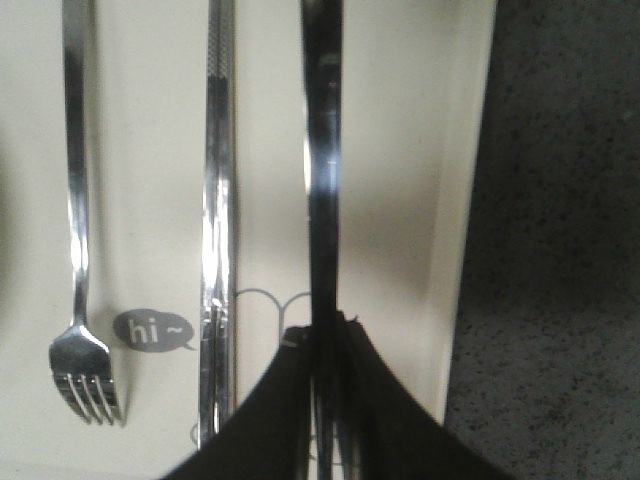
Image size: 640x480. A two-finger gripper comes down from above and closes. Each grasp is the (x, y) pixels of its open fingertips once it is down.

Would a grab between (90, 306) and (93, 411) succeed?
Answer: No

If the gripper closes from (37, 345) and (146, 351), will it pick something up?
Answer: Yes

